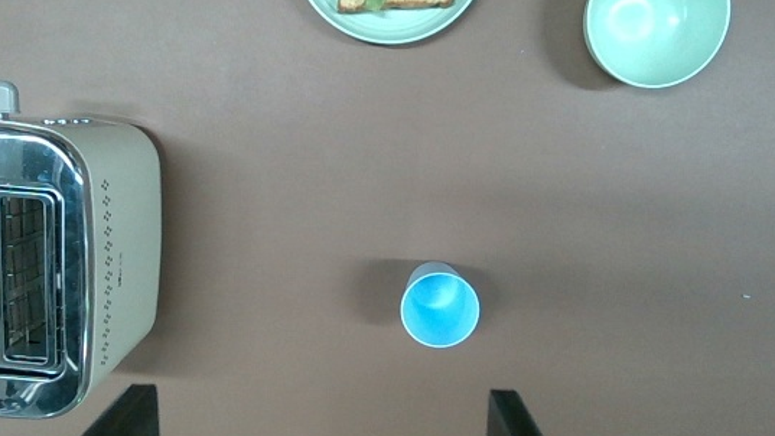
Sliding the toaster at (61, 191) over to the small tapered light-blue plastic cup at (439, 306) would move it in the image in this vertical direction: down.
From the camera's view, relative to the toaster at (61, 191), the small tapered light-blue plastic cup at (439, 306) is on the right.
